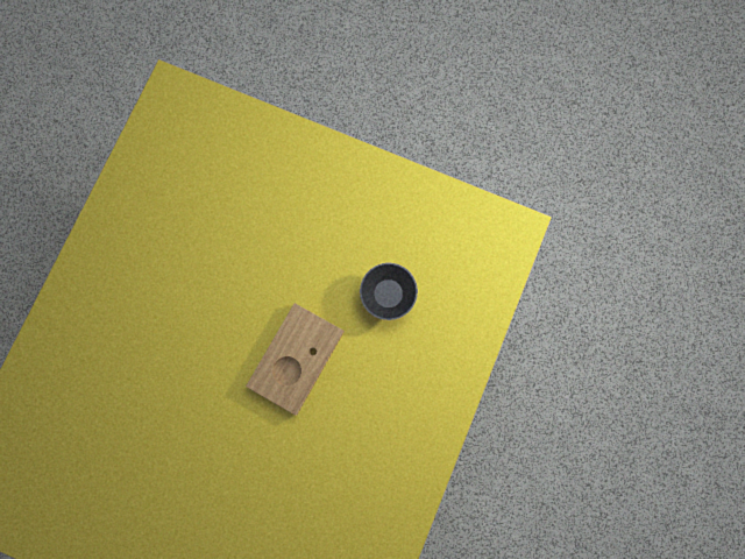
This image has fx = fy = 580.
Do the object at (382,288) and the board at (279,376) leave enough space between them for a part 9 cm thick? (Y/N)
N.
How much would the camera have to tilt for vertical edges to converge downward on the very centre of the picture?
9°.
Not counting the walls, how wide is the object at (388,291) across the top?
8 cm.
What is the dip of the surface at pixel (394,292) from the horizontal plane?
0°.
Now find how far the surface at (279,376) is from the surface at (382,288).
19 cm.
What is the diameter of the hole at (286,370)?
4 cm.
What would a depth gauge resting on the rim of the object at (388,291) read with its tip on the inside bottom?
3 cm.
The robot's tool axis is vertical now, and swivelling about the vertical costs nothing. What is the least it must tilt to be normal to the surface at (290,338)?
0°.
